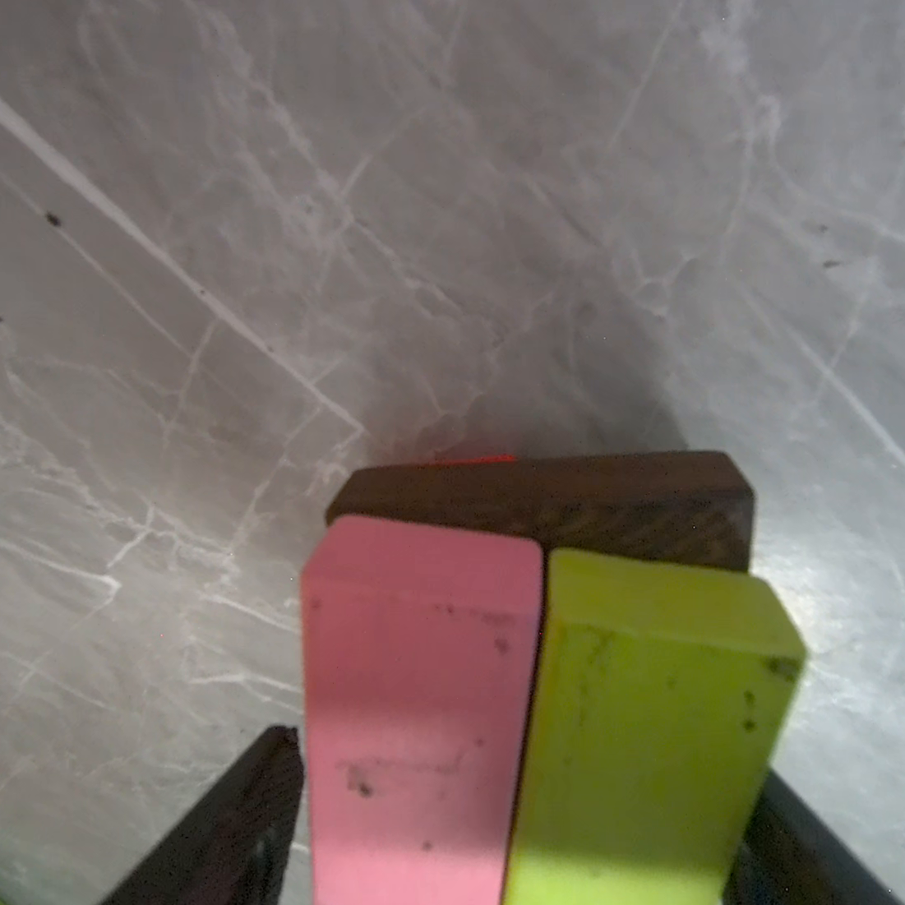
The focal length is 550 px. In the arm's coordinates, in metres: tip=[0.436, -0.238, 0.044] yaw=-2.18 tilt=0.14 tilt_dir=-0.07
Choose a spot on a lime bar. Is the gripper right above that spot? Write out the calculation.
Lime bar: at (644, 728)
Going straight down, the gripper lands at: (495, 763)
Offset right in the image ≈ 0.019 m
Offset up in the image ≈ 0.027 m
Image right, in the arm's axes = (cos(yaw), sin(yaw)) = (cos(-2.18), sin(-2.18)) = (-0.572, -0.820)
Image up, in the arm's axes = (-sin(yaw), cos(yaw)) = (0.820, -0.572)
Move = offset right · image right + offset up · image up = 0.019 · (-0.572, -0.820) + 0.027 · (0.820, -0.572) = (0.011, -0.031) m
Target = tip + move = (0.436, -0.238) + (0.011, -0.031) = (0.447, -0.269) m
Length of the move = √(0.011² + (-0.031)²) = 0.033 m
Lined up (within 0.02 m)? 0.033 ≥ 0.02, so no
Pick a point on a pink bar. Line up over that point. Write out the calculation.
Pink bar: at (414, 728)
Going straight down, the gripper lands at: (495, 763)
Offset right in the image ≈ -0.009 m
Offset up in the image ≈ 0.024 m
Image right, in the arm's axes = (cos(yaw), sin(yaw)) = (cos(-2.18), sin(-2.18)) = (-0.572, -0.820)
Image up, in the arm's axes = (-sin(yaw), cos(yaw)) = (0.820, -0.572)
Move = offset right · image right + offset up · image up = -0.009 · (-0.572, -0.820) + 0.024 · (0.820, -0.572) = (0.025, -0.006) m
Target = tip + move = (0.436, -0.238) + (0.025, -0.006) = (0.461, -0.244) m
Length of the move = √(0.025² + (-0.006)²) = 0.026 m
Lined up already (within 0.02 m)? 0.026 ≥ 0.02, so no
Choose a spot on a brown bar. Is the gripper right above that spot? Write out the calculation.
Brown bar: at (584, 506)
Going straight down, the gripper lands at: (495, 763)
Offset right in the image ≈ 0.013 m
Offset up in the image ≈ 0.047 m
Image right, in the arm's axes = (cos(yaw), sin(yaw)) = (cos(-2.18), sin(-2.18)) = (-0.572, -0.820)
Image up, in the arm's axes = (-sin(yaw), cos(yaw)) = (0.820, -0.572)
Move = offset right · image right + offset up · image up = 0.013 · (-0.572, -0.820) + 0.047 · (0.820, -0.572) = (0.031, -0.038) m
Target = tip + move = (0.436, -0.238) + (0.031, -0.038) = (0.467, -0.276) m
Length of the move = √(0.031² + (-0.038)²) = 0.049 m
Lined up (within 0.02 m)? 0.049 ≥ 0.02, so no
